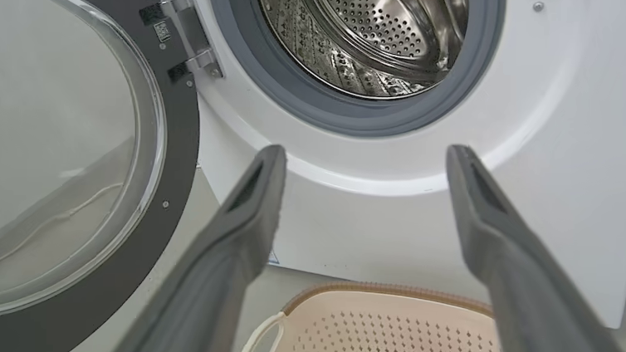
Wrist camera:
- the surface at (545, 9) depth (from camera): 33 centimetres
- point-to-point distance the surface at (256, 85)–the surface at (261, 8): 11 centimetres
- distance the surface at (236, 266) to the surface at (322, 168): 51 centimetres
